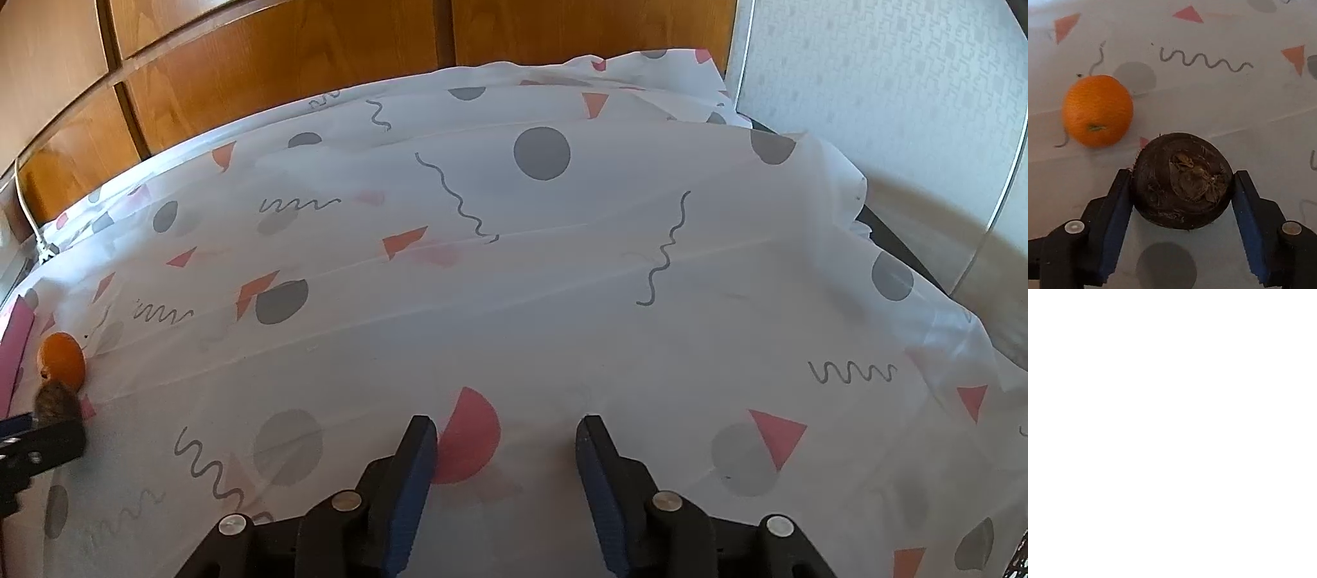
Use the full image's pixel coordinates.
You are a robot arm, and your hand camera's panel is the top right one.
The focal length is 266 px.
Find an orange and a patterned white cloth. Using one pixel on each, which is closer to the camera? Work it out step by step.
Orange: pixel (1097, 110), depth ≈ 12.5 cm
Patterned white cloth: pixel (1270, 108), depth ≈ 17.1 cm
Comparison: 12.5 < 17.1
Closer: orange
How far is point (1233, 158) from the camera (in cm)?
15.1
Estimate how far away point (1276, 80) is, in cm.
18.4
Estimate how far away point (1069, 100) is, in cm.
12.7
